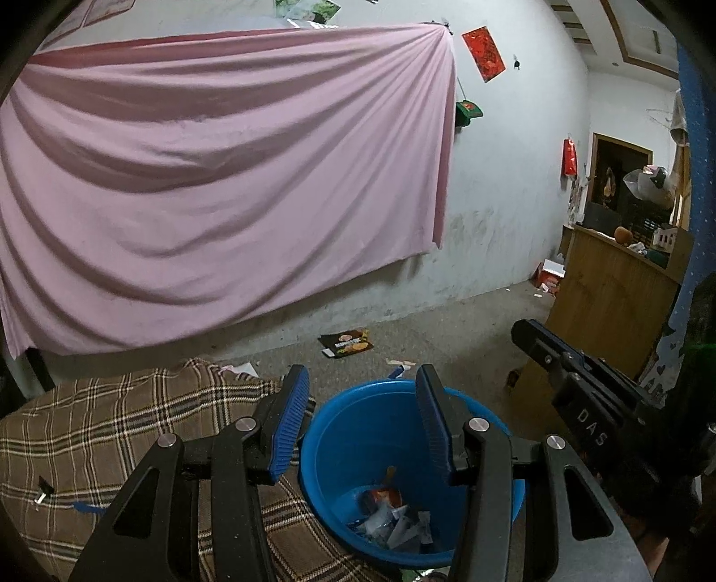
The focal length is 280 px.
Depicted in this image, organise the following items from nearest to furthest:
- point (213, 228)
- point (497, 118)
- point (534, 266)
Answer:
point (213, 228), point (497, 118), point (534, 266)

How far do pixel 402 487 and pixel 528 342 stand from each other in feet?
1.421

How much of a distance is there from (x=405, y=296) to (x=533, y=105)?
1.711 m

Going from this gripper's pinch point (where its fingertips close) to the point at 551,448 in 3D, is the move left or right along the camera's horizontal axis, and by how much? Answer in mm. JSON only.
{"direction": "right", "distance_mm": 58}

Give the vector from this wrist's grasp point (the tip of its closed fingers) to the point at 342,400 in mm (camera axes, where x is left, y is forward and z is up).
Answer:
(21, 204, -90)

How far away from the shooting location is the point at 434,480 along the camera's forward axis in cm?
38.8

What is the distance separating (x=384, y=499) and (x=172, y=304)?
0.753 metres

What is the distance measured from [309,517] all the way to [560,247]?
3.410 meters

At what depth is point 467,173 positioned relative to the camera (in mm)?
1237

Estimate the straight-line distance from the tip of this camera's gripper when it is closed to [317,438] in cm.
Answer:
19.0

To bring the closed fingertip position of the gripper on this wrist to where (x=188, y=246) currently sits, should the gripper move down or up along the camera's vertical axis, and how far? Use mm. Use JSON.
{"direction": "up", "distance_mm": 195}

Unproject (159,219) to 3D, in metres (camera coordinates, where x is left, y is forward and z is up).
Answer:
(0.564, 0.604, 0.234)

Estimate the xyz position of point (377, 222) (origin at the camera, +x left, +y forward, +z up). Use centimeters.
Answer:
(-6.8, 99.3, 29.5)

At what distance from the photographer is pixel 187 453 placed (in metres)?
0.063

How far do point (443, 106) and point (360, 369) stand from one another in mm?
1142

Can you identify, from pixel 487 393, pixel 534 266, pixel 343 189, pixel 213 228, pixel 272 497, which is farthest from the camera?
pixel 534 266

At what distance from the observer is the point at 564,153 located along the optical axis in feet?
5.842

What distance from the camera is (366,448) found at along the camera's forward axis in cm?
39.9

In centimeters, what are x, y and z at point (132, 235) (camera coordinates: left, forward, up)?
(63.5, 56.0, 18.5)

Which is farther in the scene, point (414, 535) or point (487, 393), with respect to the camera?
point (487, 393)

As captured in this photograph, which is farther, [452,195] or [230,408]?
[452,195]

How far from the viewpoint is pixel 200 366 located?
256 mm

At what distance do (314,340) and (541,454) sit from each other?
1.156m

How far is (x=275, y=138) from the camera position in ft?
2.264

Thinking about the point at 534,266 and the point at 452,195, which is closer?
the point at 452,195

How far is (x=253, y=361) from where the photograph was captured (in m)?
1.011

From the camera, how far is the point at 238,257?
2.557 ft
